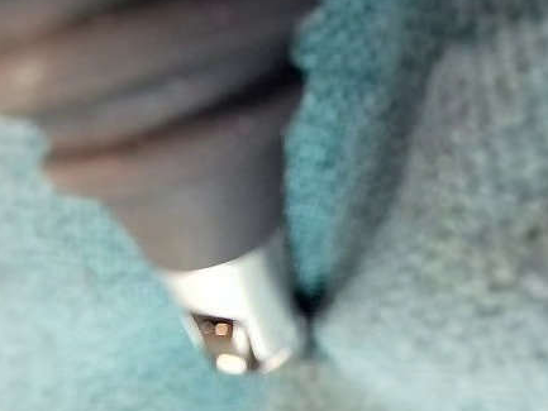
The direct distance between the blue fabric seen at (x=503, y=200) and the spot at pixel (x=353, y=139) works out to 27 millimeters.
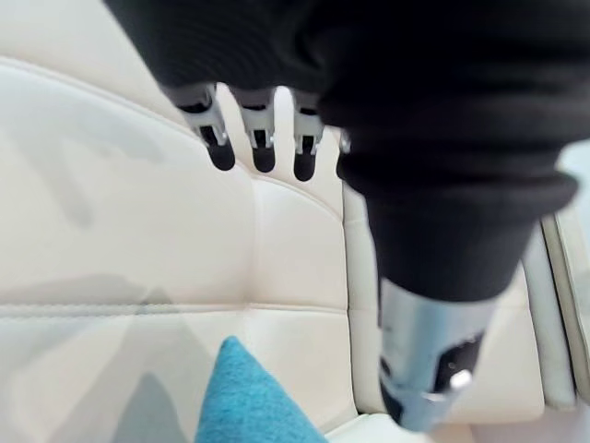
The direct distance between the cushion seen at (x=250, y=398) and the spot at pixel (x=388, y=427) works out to 388 millimeters.
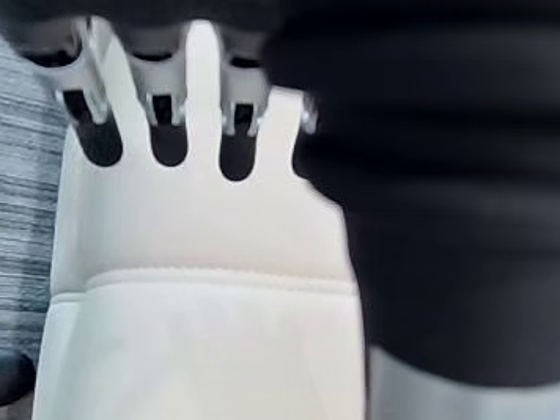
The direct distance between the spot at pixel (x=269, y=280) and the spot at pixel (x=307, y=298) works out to 26 millimeters.
